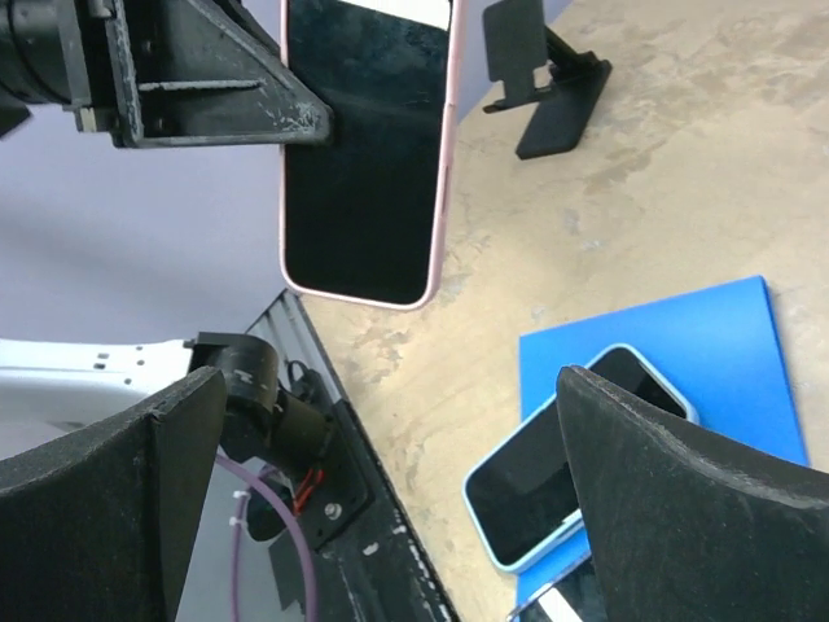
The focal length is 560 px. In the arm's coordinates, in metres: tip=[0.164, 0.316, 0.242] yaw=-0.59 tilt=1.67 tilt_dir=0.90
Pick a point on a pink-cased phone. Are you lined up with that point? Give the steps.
Pink-cased phone: pixel (456, 29)
Going straight down, the gripper lands at: (701, 610)
Error right in the image ~ 0.050 m, after correcting for the viewing angle (in raw pixels, the point is left of the landing spot)
Error up in the image ~ 0.127 m
Image right, in the arm's axes = (cos(yaw), sin(yaw)) = (cos(-0.59), sin(-0.59)) = (0.831, -0.556)
Image up, in the arm's axes = (-sin(yaw), cos(yaw)) = (0.556, 0.831)
Move = error right * image right + error up * image up = 0.050 * (0.831, -0.556) + 0.127 * (0.556, 0.831) = (0.112, 0.078) m
Goal = tip + move = (0.164, 0.316) + (0.112, 0.078) = (0.276, 0.394) m
Length of the move = sqrt(0.112**2 + 0.078**2) = 0.136 m
Lined up (within 0.02 m)? 0.136 >= 0.02, so no
